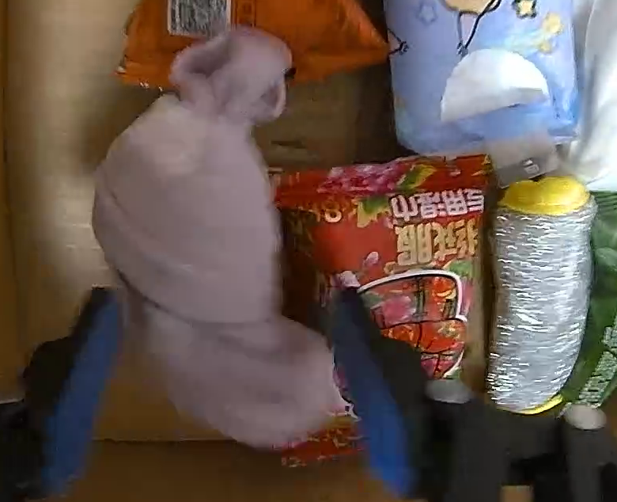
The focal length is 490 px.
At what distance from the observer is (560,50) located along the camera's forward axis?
0.137m

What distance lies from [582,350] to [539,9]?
0.144 meters

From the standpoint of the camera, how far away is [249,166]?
11.6cm

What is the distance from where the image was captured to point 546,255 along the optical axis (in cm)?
14.0

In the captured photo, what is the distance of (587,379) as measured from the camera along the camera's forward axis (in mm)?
197

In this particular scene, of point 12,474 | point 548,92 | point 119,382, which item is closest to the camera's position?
point 12,474

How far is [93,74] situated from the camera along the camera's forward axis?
0.133 meters

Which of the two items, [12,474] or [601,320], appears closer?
[12,474]

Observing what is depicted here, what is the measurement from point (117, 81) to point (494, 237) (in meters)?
0.132

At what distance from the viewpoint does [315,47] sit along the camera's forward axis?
118mm

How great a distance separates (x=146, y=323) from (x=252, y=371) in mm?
32

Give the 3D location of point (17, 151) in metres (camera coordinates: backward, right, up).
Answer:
(-0.134, -0.094, 0.030)

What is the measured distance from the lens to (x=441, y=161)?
0.489 feet

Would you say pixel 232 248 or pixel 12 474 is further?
pixel 232 248

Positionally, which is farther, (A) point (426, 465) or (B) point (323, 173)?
(B) point (323, 173)

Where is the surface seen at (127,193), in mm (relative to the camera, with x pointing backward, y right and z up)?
(-111, -44, 13)

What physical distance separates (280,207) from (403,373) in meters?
0.067

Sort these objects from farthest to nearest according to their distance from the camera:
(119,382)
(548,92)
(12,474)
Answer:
(119,382) → (548,92) → (12,474)

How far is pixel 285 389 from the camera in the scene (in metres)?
0.135

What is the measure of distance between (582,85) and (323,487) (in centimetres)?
18.1

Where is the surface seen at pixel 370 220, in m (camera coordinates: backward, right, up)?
(-0.145, 0.019, 0.009)

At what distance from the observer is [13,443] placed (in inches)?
2.49

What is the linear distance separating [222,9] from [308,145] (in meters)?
0.065
